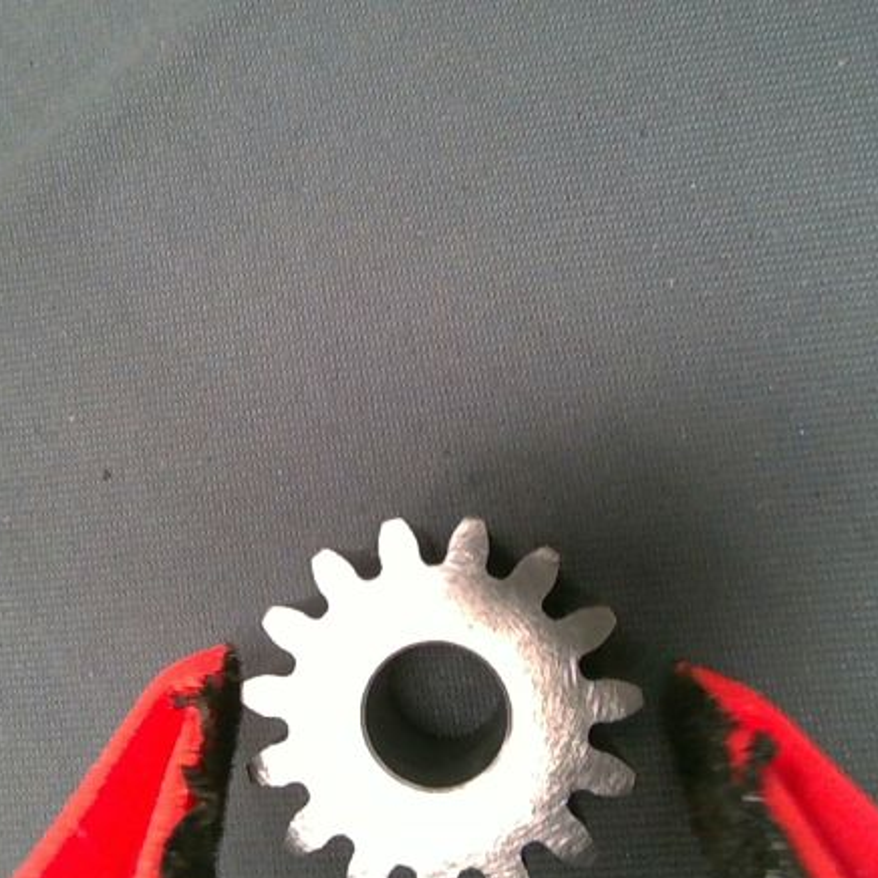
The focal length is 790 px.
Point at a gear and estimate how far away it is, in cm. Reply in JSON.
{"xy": [423, 816], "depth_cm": 8.7}
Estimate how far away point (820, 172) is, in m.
0.103
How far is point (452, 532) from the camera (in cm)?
10.4
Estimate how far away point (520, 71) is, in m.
0.110
